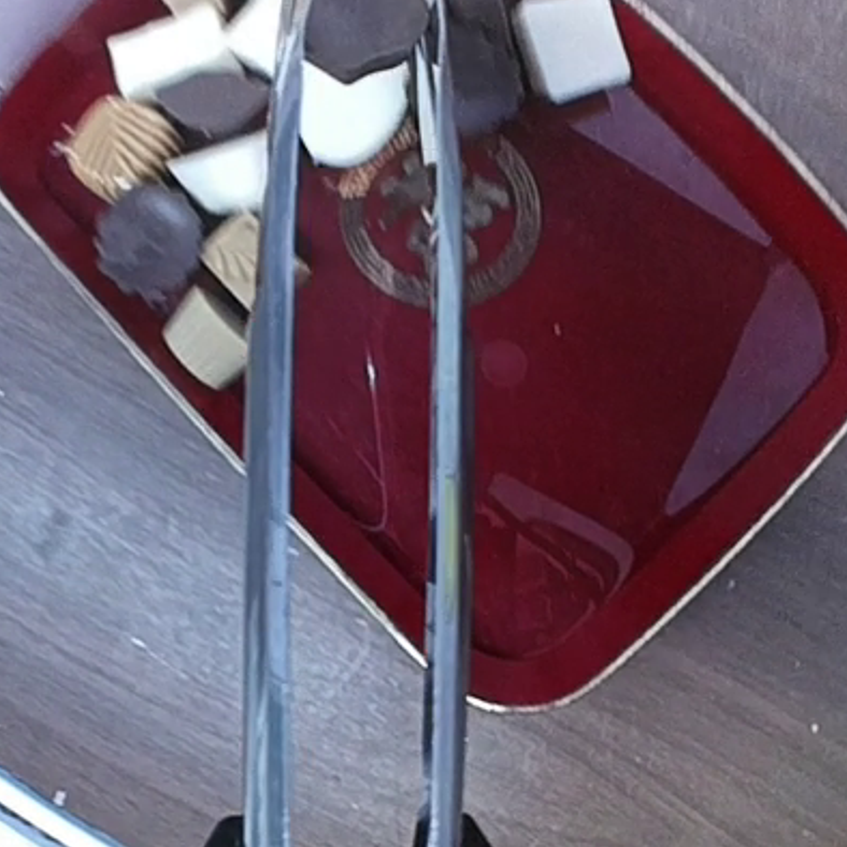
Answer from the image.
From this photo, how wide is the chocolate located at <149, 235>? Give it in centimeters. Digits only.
3
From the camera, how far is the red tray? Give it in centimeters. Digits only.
19
